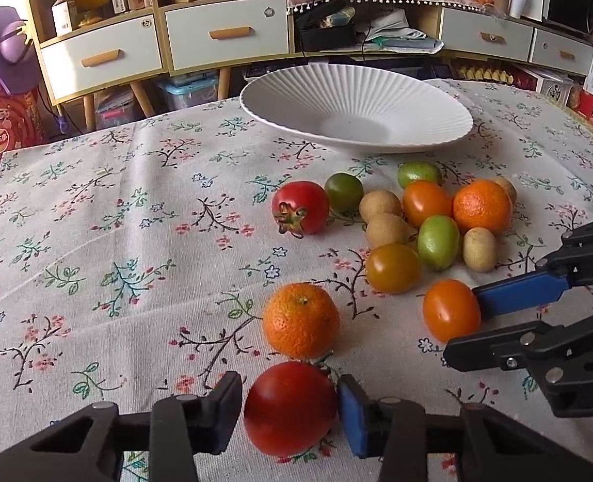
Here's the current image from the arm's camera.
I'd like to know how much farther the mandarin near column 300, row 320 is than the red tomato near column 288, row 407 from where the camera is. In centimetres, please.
4.0 cm
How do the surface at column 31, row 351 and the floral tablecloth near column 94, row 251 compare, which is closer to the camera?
the surface at column 31, row 351
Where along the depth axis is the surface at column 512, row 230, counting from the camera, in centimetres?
25.0 cm
